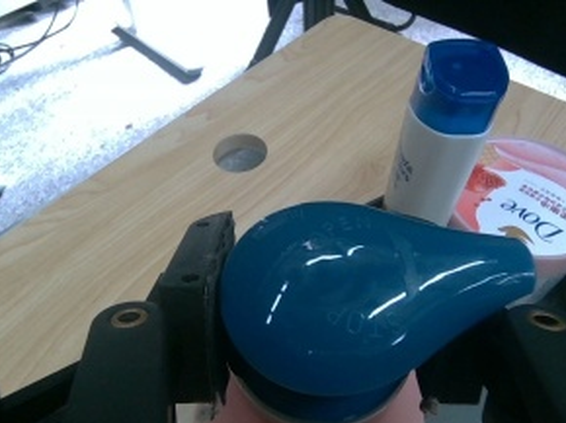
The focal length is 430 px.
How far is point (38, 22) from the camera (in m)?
1.728
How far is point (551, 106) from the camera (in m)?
0.399
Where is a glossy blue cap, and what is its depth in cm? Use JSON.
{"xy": [358, 285], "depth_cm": 7.4}
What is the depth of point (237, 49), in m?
1.523
